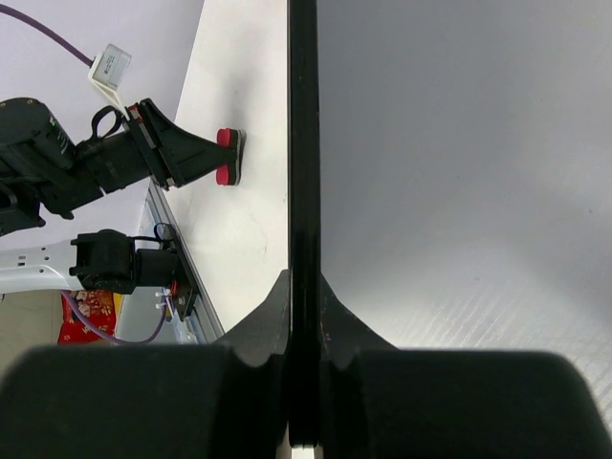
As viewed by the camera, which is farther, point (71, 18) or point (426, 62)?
point (71, 18)

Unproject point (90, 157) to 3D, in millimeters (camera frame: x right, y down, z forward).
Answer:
(-225, -80, 384)

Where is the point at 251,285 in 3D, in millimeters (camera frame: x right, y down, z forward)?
(-64, 58, 428)

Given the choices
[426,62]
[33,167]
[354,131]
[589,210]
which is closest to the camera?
[589,210]

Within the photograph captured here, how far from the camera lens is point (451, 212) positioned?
229 millimetres

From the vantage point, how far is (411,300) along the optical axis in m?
0.248

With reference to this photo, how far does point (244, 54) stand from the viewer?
19.50 inches

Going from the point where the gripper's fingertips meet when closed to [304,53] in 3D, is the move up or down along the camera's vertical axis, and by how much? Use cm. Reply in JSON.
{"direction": "up", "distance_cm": 6.5}

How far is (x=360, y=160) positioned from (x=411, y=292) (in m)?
0.113

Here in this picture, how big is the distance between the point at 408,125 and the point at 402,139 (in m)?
0.010

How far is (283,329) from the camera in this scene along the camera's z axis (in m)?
0.088

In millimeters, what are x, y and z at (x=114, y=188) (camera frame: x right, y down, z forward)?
(-212, -50, 407)

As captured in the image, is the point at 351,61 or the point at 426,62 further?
the point at 351,61

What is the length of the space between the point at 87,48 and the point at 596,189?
0.787 m

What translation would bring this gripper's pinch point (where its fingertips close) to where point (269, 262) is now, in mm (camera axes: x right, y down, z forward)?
(-39, 12, 251)

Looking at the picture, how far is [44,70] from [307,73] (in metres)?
0.765

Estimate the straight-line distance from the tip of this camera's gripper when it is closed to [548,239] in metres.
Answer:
0.128

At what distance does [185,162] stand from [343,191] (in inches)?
8.33

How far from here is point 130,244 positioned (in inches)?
22.06

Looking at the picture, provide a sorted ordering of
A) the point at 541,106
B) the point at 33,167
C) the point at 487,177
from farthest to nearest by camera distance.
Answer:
the point at 33,167, the point at 487,177, the point at 541,106

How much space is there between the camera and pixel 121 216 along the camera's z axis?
86.8cm

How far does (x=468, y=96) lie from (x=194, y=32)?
670 mm

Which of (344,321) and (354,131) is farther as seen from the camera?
(354,131)

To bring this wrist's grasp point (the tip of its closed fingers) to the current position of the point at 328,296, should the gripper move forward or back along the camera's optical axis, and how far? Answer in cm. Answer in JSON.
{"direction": "back", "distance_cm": 3.8}

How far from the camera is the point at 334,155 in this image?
12.82 inches

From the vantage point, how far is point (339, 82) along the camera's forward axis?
32.7 centimetres

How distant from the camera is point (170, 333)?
2.017 ft
